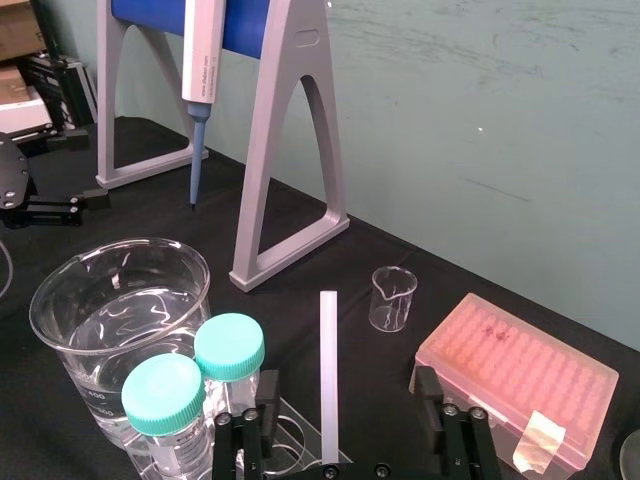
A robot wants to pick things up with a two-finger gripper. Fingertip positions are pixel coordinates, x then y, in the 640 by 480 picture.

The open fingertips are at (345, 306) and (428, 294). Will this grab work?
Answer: Yes

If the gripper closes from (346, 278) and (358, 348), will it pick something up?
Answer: No

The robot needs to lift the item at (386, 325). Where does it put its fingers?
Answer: [[357, 296], [422, 312]]

